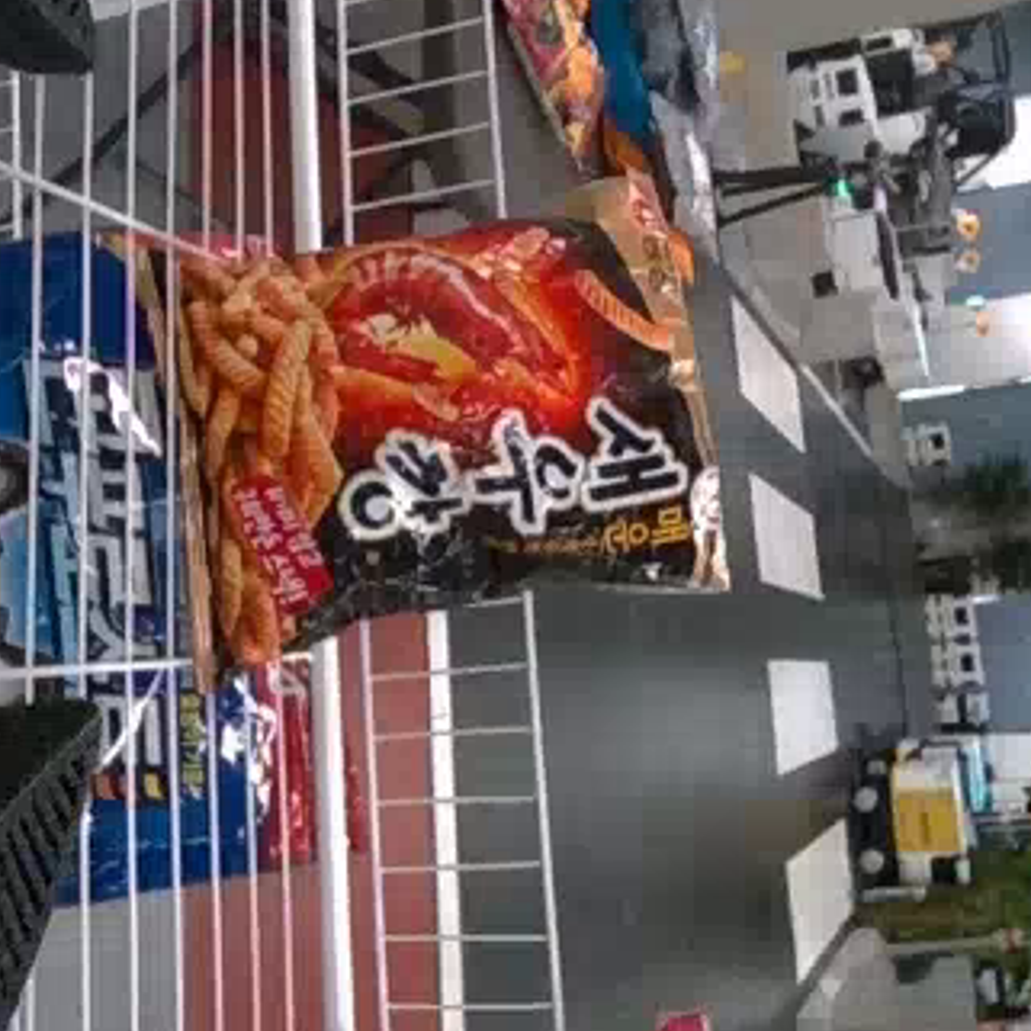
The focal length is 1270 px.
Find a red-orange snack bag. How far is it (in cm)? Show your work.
Pixel: (460, 419)
Opposite edges: (195, 464), (696, 380)
Size in the image = sqrt((696 - 195)^2 + (464 - 380)^2) = 508 px
Physical size: about 19.3 cm
Depth = focal length * physical size / size in the image = 1270 * 19.3 / 508 = 48.2 cm
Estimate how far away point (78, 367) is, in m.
0.510
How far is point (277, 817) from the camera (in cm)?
54.4
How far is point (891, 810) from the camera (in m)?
7.001
